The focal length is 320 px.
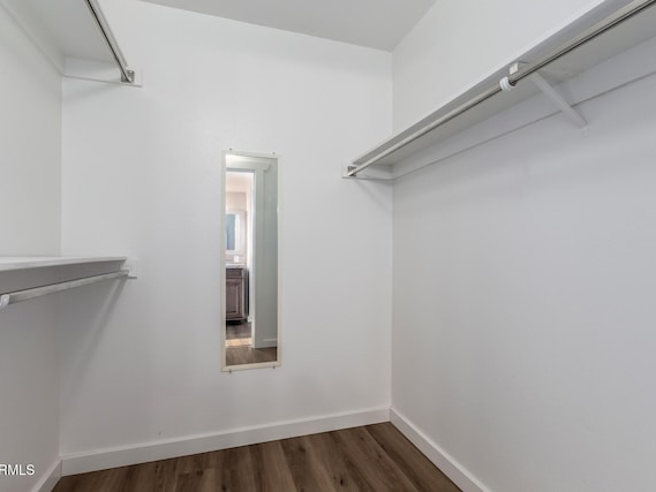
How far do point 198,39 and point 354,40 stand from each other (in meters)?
1.00

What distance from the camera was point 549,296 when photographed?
1222 millimetres

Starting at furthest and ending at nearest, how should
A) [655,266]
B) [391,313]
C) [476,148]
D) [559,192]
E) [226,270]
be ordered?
[391,313], [226,270], [476,148], [559,192], [655,266]

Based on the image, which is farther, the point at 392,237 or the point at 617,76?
the point at 392,237

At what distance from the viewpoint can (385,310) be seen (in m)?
2.27

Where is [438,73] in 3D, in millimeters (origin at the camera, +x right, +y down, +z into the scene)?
(629, -987, 1839)

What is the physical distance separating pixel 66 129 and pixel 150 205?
0.55m

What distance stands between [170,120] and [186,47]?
45cm

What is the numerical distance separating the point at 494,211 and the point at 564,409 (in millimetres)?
810

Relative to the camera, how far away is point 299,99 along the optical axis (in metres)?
2.09

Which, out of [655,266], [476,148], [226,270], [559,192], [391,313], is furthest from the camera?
[391,313]

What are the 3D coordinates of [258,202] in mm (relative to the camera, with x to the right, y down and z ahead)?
(-443, -280, 2030)

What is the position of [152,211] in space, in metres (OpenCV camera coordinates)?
(-0.99, -0.20, 1.79)

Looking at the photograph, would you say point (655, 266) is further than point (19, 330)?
No

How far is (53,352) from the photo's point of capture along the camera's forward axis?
159cm

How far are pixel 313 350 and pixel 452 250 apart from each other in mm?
1078

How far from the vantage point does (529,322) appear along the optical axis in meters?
1.29

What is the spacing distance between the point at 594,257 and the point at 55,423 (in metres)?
2.49

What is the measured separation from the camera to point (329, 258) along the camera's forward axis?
84.5 inches

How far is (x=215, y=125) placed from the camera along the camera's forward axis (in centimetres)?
192

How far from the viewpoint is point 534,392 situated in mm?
1269

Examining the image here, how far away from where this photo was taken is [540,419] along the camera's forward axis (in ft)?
4.10

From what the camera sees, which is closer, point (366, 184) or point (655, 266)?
point (655, 266)
